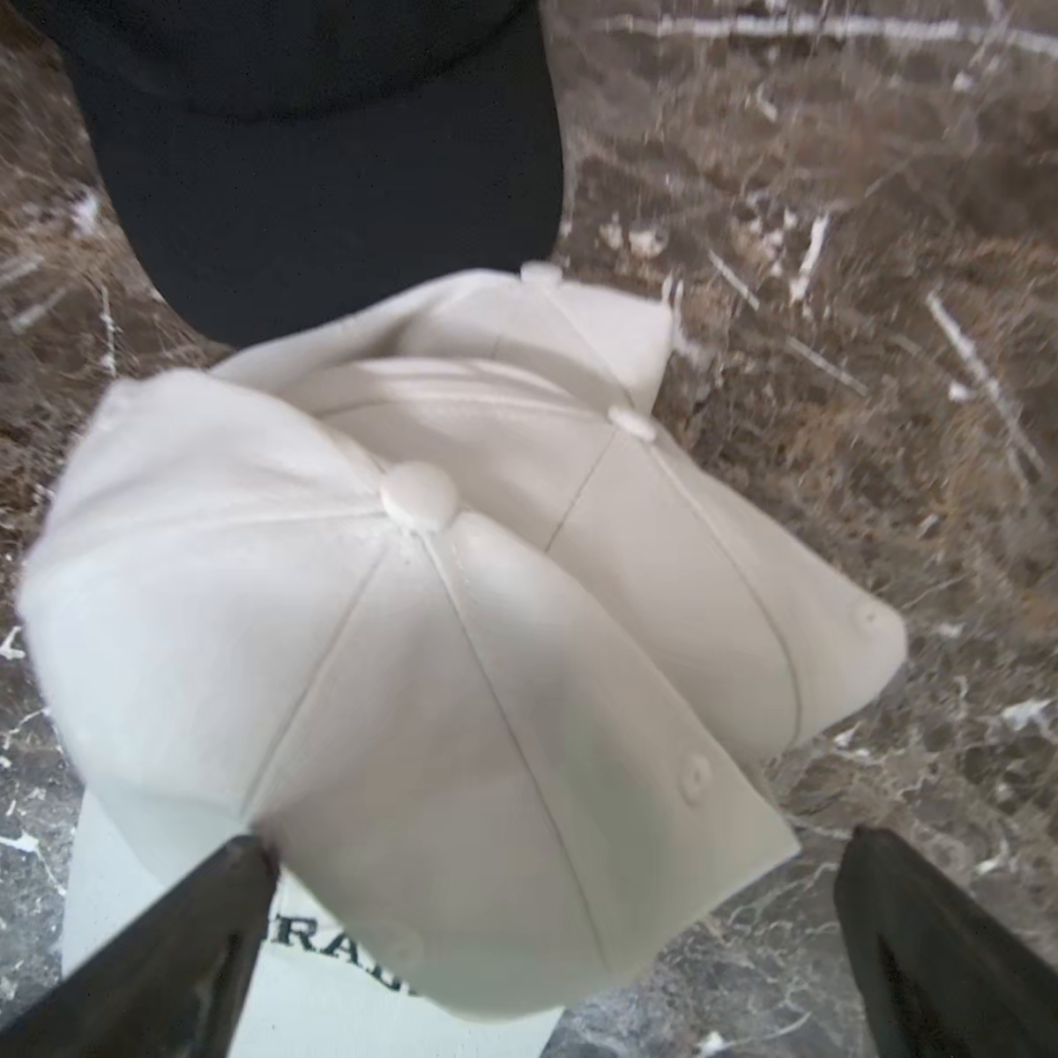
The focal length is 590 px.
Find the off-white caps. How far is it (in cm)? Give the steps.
Location: (415, 587)
Opposite edges: (32, 551), (753, 878)
Span in the image = sqrt((753 - 32)^2 + (878 - 551)^2) = 792 px
Physical span ≈ 14.9 cm
Distance from the camera = focal length * physical span / span in the image = 590 * 14.9 / 792 = 11.1 cm
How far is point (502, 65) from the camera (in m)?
0.237
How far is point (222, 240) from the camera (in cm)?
21.5
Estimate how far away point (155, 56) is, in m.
0.191
